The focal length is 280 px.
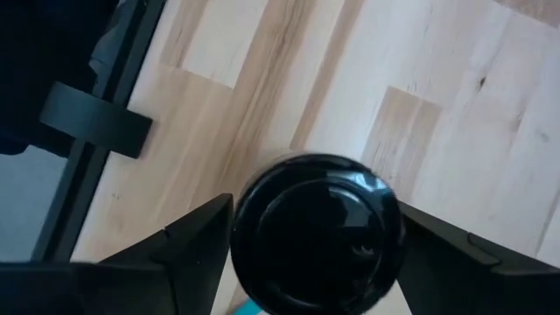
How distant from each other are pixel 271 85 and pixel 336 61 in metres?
0.04

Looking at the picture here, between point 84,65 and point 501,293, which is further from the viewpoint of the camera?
point 84,65

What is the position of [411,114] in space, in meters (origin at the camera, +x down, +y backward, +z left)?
(-0.028, -0.177, -0.082)

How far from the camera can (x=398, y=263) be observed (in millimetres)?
73

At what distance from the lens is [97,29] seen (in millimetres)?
164

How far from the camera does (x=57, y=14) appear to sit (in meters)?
0.16

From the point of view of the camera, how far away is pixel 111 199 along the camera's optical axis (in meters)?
0.17

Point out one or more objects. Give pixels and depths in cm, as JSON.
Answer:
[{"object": "dark round cap", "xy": [315, 232], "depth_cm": 7.2}]

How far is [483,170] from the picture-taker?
180 millimetres

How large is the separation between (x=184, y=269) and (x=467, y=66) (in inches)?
7.81

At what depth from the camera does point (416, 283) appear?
8.0 centimetres

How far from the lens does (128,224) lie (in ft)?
0.55

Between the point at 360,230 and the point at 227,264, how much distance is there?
12.2 cm

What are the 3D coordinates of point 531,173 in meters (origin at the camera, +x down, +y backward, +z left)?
(0.010, -0.182, -0.163)

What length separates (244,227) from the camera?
7.3 cm

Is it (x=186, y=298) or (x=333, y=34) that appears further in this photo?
(x=333, y=34)

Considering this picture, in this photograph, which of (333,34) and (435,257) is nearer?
(435,257)

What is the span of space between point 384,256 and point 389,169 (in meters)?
0.12
